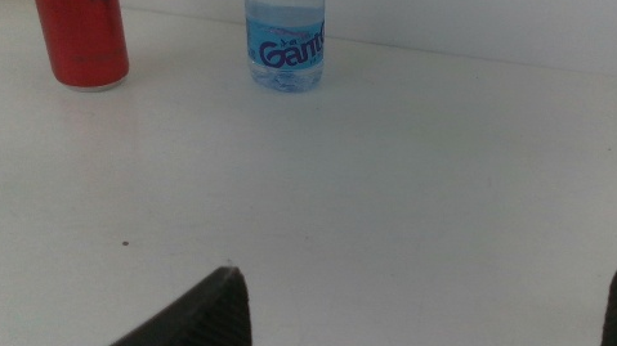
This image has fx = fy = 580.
Prompt: What's the remaining forward stroke to the can? Answer in a sentence.
Response: The can lies ahead of the gripper tips, along the gripper axis, by 13.3 in.

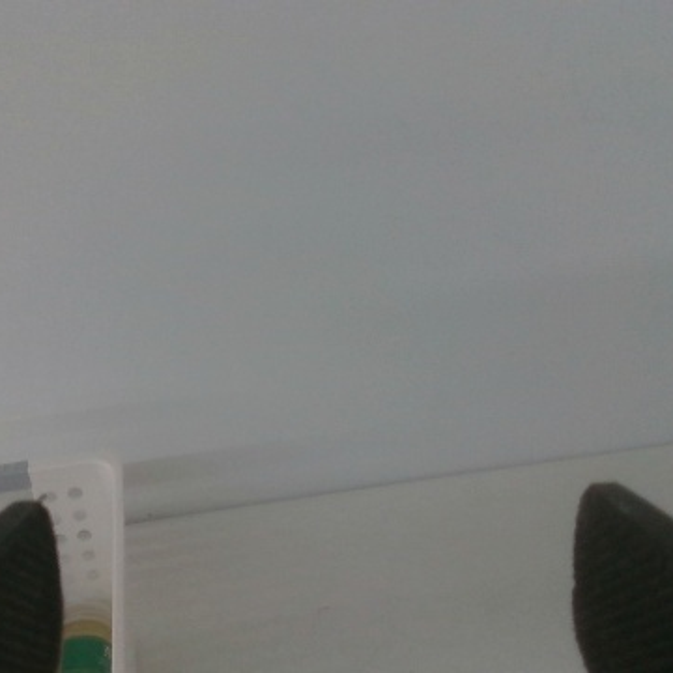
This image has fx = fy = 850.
Prompt: What's the remaining forward stroke to the dustbin at (94, 515)? Answer in a sentence.
Response: The dustbin at (94, 515) lies ahead of the gripper tips, along the gripper axis, by 13.8 in.

